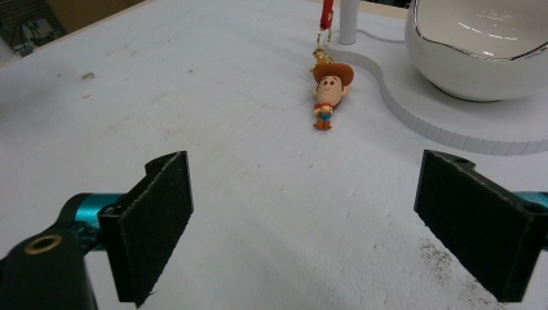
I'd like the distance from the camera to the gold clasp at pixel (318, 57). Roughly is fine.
The range from the camera to the gold clasp at pixel (318, 57) is 30 cm.
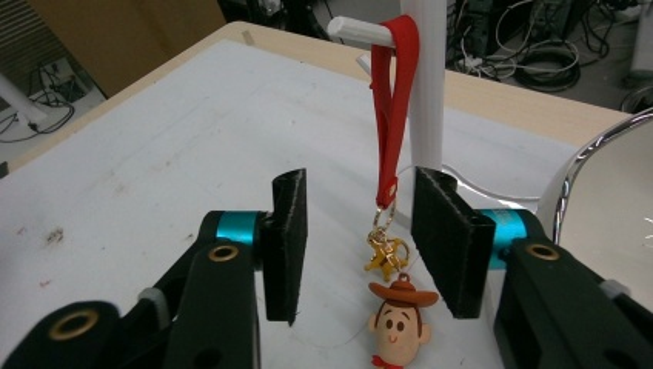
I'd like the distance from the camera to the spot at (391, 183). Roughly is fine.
The range from the camera to the spot at (391, 183) is 19 cm.
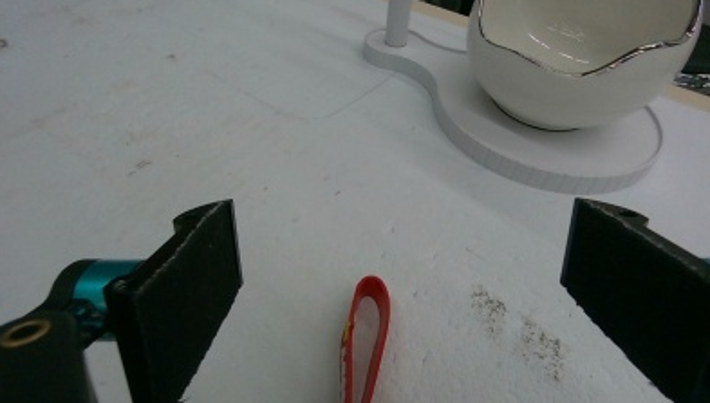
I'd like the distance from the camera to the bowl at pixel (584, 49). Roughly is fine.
The range from the camera to the bowl at pixel (584, 49) is 29 cm.
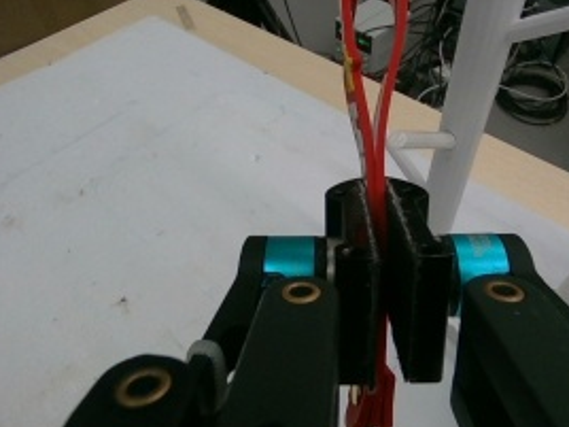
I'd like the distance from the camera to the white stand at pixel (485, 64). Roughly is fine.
The range from the camera to the white stand at pixel (485, 64) is 17 cm.
